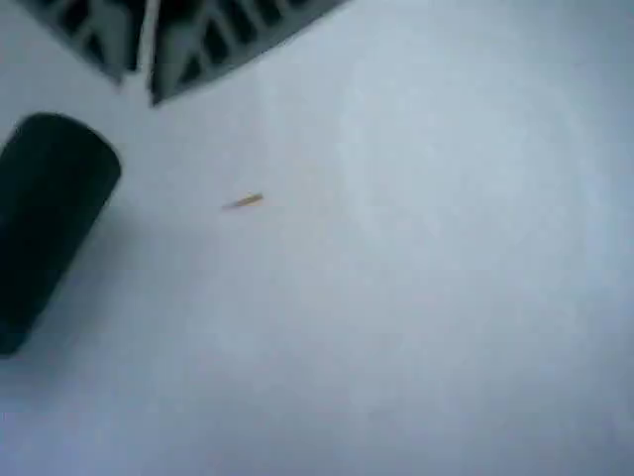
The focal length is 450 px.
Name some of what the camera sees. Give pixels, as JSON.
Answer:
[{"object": "black sleeve", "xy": [50, 228]}]

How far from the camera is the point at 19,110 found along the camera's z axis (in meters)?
0.182
